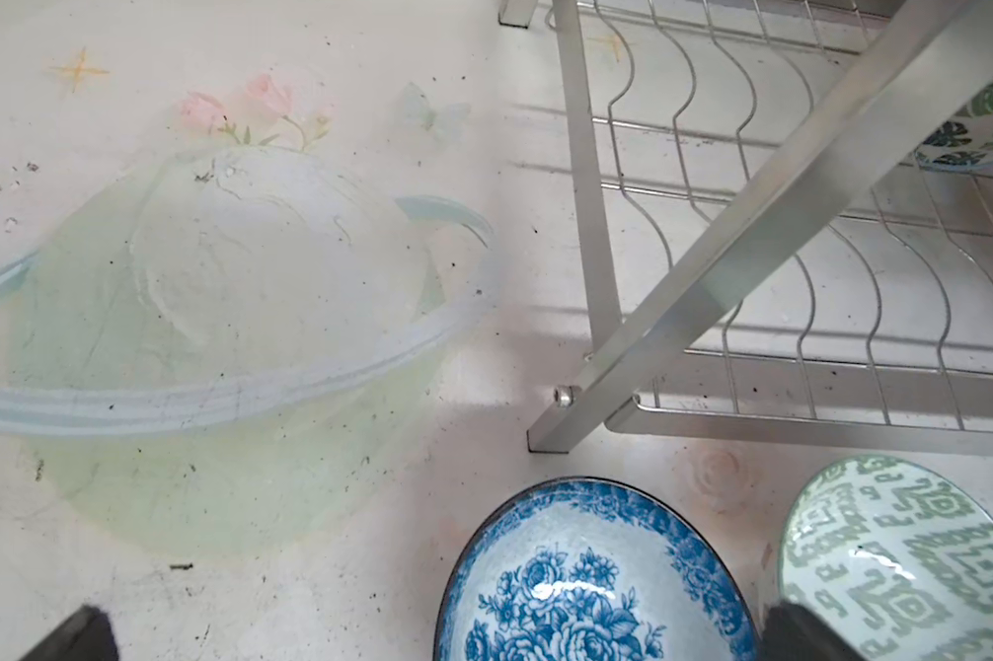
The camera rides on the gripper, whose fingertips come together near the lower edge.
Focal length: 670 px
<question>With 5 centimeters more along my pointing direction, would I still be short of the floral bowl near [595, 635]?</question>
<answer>yep</answer>
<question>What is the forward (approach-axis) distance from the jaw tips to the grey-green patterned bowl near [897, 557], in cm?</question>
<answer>It's 15 centimeters.</answer>
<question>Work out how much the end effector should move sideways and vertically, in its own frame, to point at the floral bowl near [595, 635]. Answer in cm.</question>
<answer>The in-plane displacement from the gripper axis to the floral bowl near [595, 635] amounts to 6 centimeters to the right and 16 centimeters down.</answer>
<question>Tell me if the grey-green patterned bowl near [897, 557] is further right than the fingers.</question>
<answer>yep</answer>
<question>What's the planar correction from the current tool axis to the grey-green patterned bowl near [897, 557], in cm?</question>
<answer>Go 21 centimeters to the right and 15 centimeters down.</answer>
